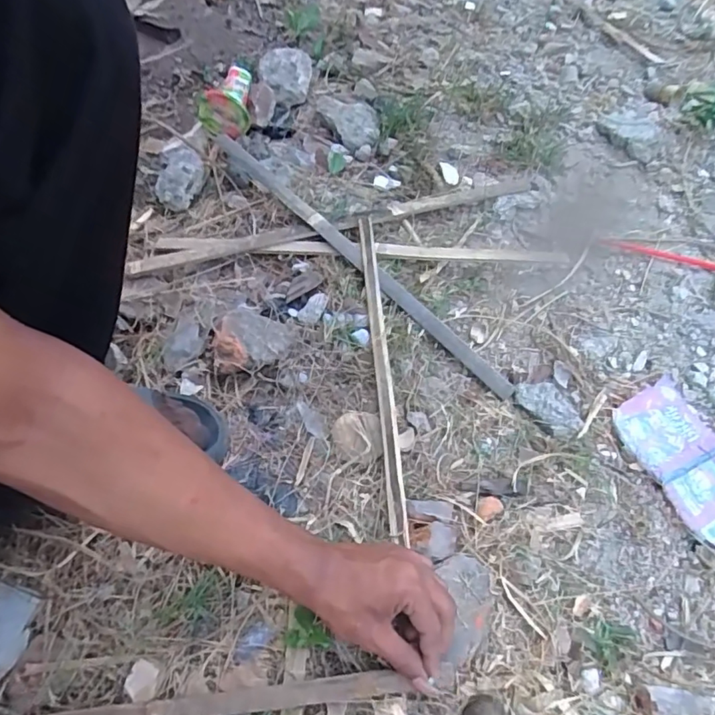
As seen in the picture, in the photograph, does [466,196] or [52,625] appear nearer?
[52,625]

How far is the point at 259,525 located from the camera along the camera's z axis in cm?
34.9

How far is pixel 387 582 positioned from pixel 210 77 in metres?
0.821

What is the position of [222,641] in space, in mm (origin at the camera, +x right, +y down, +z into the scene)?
(-109, 233, 417)

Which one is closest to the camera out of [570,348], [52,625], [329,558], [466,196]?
[329,558]

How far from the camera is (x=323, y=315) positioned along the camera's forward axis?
1.926 feet

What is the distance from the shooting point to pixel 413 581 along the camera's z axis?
36.2 centimetres

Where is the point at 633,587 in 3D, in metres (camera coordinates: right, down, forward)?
(0.252, 0.209, 0.445)

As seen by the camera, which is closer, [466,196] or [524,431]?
[524,431]

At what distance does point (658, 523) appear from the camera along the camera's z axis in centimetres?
47.4

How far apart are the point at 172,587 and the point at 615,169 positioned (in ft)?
2.497

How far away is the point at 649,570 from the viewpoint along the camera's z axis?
454 mm

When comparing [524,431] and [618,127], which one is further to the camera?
[618,127]

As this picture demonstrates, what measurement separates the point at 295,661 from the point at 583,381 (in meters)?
0.400

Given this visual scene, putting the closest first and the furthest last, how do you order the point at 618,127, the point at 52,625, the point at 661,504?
the point at 52,625, the point at 661,504, the point at 618,127

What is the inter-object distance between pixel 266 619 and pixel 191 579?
76 mm

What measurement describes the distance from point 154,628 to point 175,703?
0.064 m

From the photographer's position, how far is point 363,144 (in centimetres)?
74.2

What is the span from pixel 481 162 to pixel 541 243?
0.540ft

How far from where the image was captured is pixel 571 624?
41.9cm

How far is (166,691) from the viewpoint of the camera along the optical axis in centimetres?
39.6

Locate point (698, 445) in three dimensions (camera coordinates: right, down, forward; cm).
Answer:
(35.2, 9.1, 50.7)

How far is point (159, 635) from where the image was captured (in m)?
0.419
